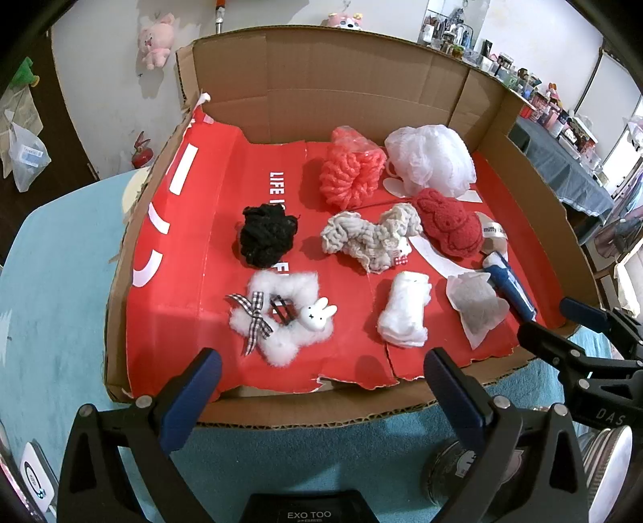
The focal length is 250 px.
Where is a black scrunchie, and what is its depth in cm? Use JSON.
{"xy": [265, 235], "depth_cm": 14.9}
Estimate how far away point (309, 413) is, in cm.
10.3
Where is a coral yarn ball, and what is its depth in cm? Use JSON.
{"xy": [350, 175], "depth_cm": 16.8}
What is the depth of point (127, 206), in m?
0.192
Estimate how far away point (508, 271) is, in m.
0.173
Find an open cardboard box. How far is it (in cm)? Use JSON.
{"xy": [362, 93], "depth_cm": 19.7}
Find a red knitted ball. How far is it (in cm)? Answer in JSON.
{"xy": [448, 227], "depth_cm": 17.7}
